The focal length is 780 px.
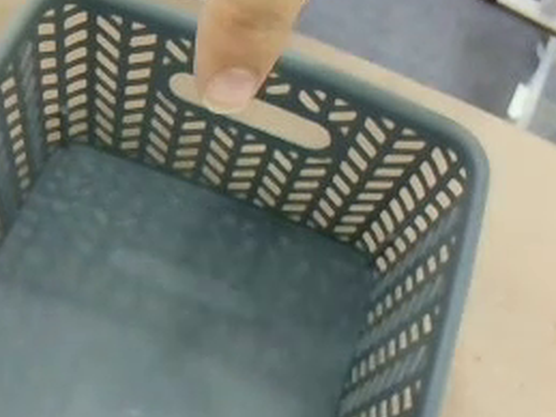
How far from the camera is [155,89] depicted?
1.262ft

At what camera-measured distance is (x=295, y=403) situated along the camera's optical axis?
0.399 meters

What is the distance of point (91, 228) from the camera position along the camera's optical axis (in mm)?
418

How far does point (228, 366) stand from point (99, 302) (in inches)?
2.98

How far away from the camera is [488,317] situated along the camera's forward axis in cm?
45.0

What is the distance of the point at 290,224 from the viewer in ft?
1.460

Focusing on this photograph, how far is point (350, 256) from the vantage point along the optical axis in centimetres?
44.4

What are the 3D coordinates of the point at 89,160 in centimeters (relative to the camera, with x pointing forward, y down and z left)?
(43.5, -2.9, 10.7)

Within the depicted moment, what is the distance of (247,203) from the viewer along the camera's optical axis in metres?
0.442

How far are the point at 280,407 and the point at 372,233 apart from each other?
0.107 metres

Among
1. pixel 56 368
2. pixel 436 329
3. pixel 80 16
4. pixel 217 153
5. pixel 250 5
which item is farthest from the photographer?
pixel 217 153

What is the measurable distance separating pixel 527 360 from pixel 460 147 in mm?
162

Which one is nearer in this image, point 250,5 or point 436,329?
point 250,5

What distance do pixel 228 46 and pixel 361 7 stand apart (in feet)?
5.522

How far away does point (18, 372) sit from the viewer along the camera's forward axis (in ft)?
1.223

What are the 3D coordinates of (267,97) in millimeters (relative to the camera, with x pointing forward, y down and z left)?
(368, -52, 5)

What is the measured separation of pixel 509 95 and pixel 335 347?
1457mm

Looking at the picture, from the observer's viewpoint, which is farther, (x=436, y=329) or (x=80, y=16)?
(x=80, y=16)

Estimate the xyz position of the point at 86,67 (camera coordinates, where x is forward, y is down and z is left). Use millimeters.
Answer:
(383, -72, 95)

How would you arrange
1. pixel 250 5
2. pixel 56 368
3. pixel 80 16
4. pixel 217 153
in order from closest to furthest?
pixel 250 5, pixel 80 16, pixel 56 368, pixel 217 153

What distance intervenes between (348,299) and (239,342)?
0.068 m

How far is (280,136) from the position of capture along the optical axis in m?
0.387

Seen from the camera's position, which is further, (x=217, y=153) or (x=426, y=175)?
(x=217, y=153)
